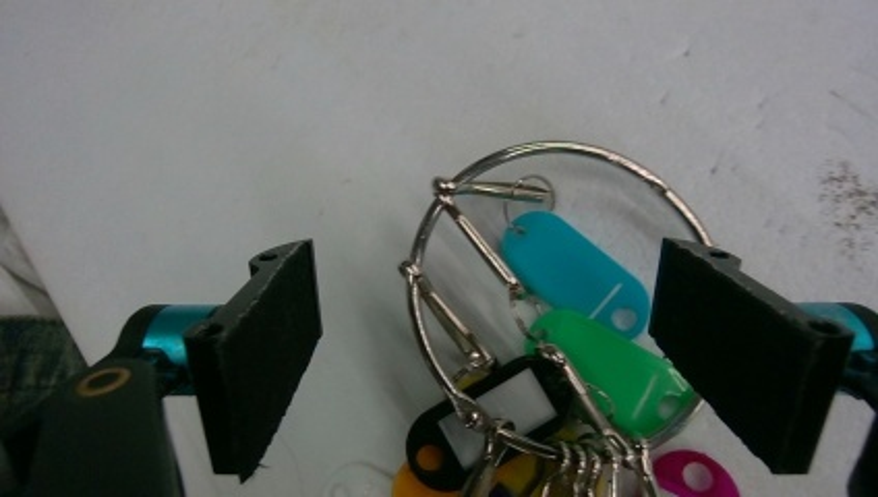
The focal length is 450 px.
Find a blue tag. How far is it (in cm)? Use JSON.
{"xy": [564, 272], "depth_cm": 13.1}
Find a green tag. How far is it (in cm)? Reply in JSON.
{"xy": [609, 373], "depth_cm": 12.2}
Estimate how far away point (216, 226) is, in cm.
16.3
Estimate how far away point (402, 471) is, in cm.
12.0
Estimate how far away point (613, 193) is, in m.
0.141
